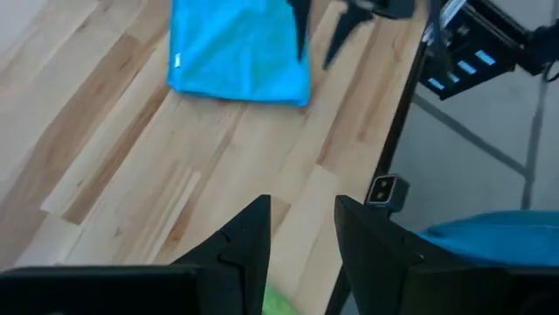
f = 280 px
Operator: nearer the camera? the surface at (441, 196) or the surface at (527, 160)
Robot: surface at (441, 196)
Operator: nearer the camera? the surface at (521, 106) or the surface at (464, 178)
Robot: surface at (464, 178)
Operator: nearer the camera? the surface at (230, 29) or the surface at (422, 105)
Robot: surface at (230, 29)
Operator: What's the distance to the surface at (488, 85) from the camera position in cm? Digits only.
Robot: 182
Operator: Distance, the surface at (441, 196) to the surface at (230, 29) in cm? Digits only.
Robot: 150
